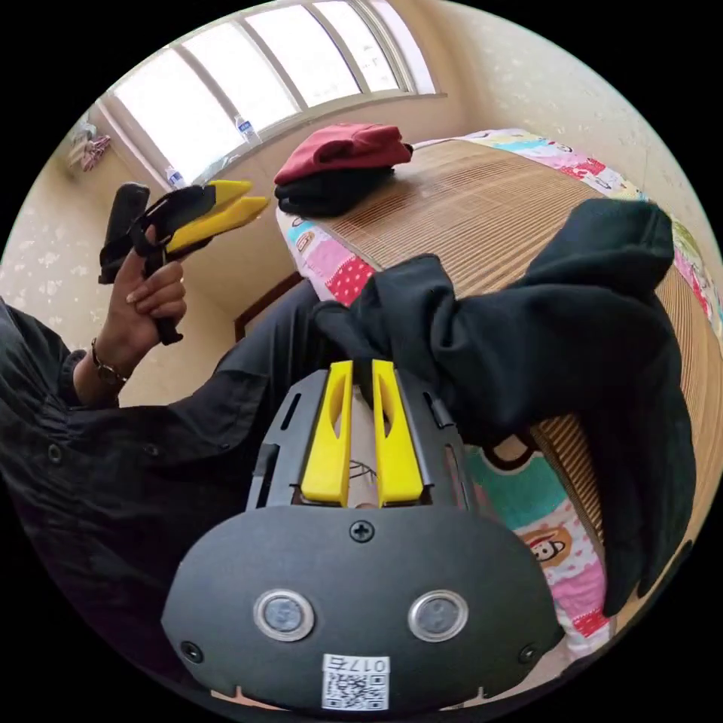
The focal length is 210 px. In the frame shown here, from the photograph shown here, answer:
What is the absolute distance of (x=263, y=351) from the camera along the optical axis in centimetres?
43.6

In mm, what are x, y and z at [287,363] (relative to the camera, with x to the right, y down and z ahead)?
(-151, -12, 431)

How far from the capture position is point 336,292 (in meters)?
0.423

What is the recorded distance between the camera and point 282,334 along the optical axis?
45.0 cm

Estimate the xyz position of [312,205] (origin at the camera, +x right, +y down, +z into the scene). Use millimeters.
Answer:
(-135, -473, 494)

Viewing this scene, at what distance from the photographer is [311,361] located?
0.450m

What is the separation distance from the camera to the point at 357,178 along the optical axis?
463 mm

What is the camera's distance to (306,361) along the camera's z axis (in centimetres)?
44.7

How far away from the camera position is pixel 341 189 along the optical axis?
0.474m

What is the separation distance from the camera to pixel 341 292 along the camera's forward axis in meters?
0.415

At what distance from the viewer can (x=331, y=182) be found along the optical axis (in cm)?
43.9
